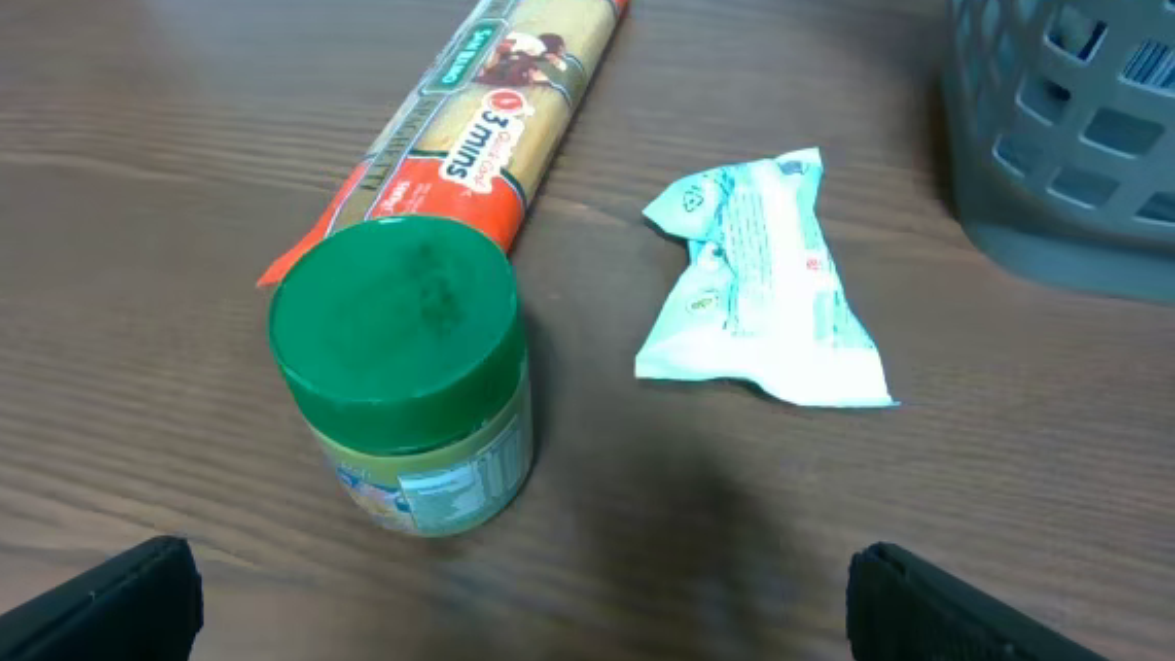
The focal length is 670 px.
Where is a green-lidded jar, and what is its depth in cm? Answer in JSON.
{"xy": [396, 309], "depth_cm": 17.1}
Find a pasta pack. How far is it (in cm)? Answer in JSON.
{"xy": [455, 163], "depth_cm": 28.5}
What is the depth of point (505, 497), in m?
0.214
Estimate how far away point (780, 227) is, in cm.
23.5
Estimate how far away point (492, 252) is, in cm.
18.1
